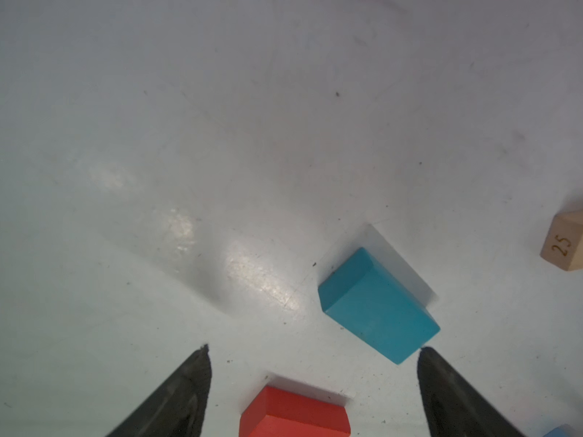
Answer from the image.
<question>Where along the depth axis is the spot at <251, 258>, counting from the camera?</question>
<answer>4.1 inches</answer>
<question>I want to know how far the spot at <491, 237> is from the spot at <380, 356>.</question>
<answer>3.5 inches</answer>
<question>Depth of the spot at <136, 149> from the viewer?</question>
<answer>3.2 inches</answer>
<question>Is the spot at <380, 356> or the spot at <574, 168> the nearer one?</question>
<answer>the spot at <574, 168></answer>
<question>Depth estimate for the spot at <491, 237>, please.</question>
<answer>4.6 inches</answer>
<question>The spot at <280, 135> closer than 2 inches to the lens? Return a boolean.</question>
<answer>false</answer>
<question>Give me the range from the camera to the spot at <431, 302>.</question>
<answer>5.2 inches</answer>
